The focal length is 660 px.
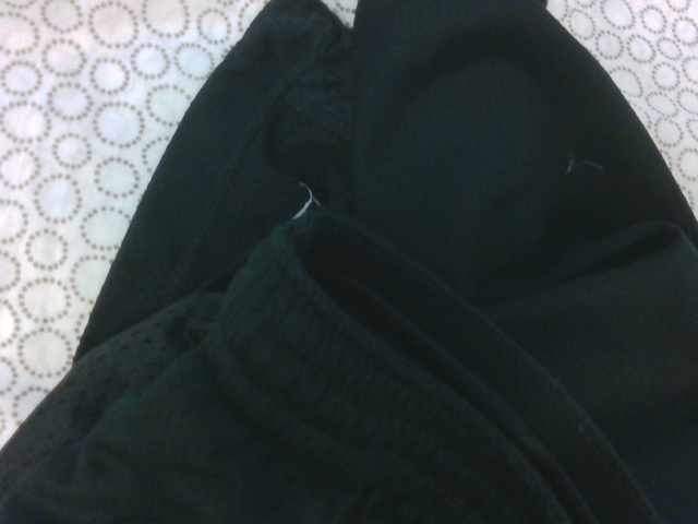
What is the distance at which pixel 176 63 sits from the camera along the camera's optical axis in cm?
25.2

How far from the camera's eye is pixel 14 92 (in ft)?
0.79

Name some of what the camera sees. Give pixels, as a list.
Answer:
- ribbed band (360,372)

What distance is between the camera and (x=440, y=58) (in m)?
0.24

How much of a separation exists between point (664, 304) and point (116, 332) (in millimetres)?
193

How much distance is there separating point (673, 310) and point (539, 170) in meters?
0.07

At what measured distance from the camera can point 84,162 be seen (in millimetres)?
241

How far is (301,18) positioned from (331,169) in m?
0.06

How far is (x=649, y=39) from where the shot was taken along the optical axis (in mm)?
299

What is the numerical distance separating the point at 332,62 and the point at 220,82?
44 mm

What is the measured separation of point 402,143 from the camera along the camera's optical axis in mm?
245

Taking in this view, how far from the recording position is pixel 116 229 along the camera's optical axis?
240mm

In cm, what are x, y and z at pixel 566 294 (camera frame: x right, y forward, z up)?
(7.5, 23.1, -1.0)

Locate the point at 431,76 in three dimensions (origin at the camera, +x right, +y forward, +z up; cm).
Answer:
(3.0, 24.6, 7.0)

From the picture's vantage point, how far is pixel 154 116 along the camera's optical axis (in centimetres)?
24.7
